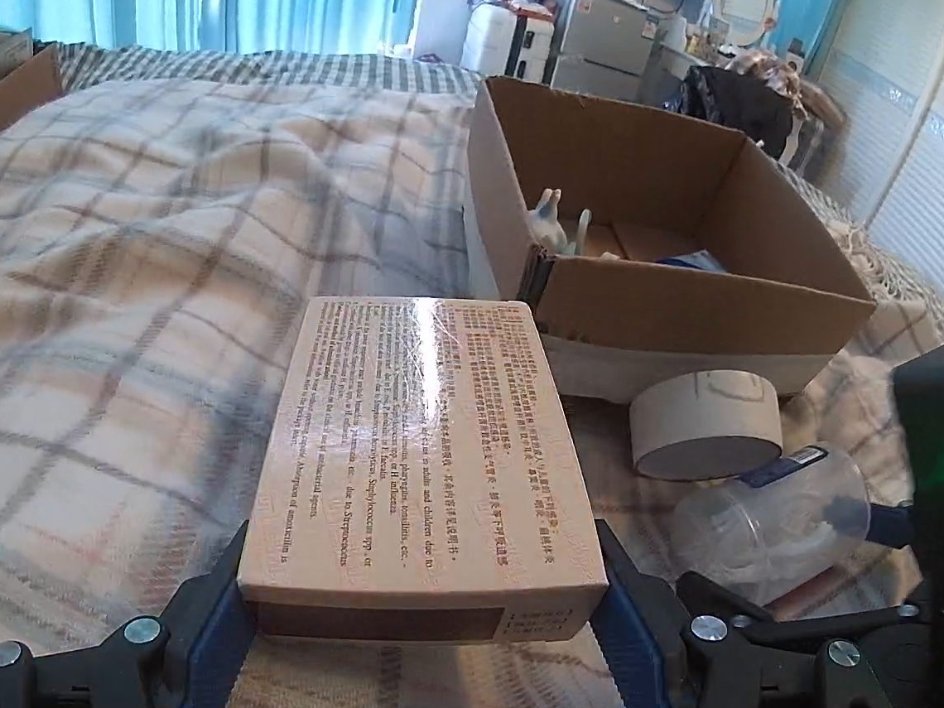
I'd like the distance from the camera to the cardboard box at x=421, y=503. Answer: about 100 millimeters
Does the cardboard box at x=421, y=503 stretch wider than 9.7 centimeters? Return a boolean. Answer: false
